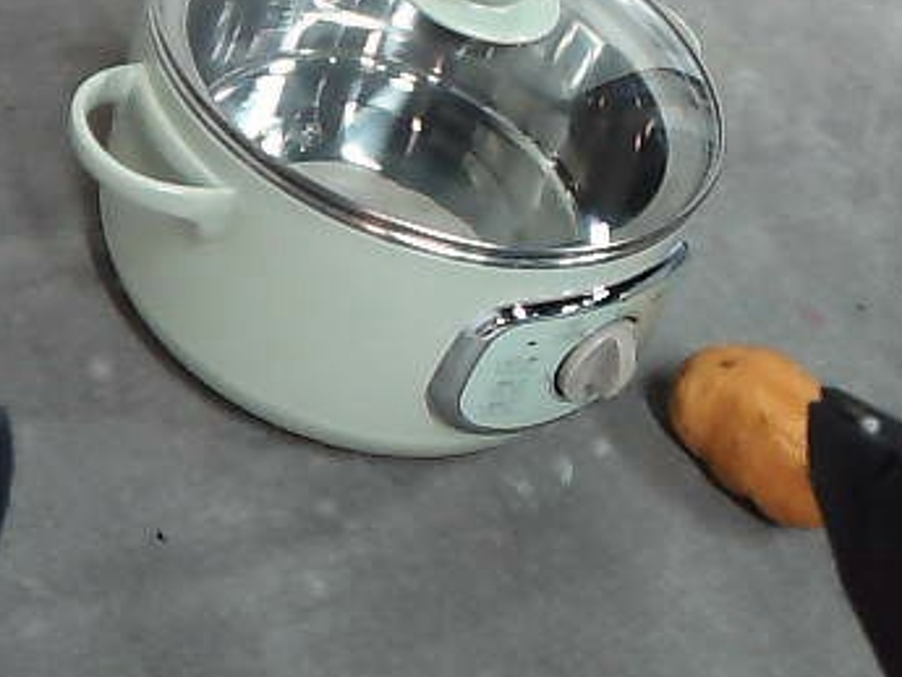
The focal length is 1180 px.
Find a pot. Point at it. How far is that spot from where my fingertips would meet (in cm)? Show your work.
Where the fingertips would meet: pixel (410, 434), depth ≈ 13.3 cm
Pot: pixel (406, 160), depth ≈ 58.4 cm
Ahead = object depth - fingertip depth = 58.4 - 13.3 = 45.1 cm
Right of the fingertips ≈ -0.2 cm
Down from the fingertips ≈ -4.4 cm
Total distance = √(ahead² + right² + down²) = √(45.1² + (-0.2)² + (-4.4)²) = 45.3 cm
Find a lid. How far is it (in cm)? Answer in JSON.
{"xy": [524, 126], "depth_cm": 56.7}
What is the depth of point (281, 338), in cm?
43.1
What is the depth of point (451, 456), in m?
0.504
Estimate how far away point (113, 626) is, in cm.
41.3
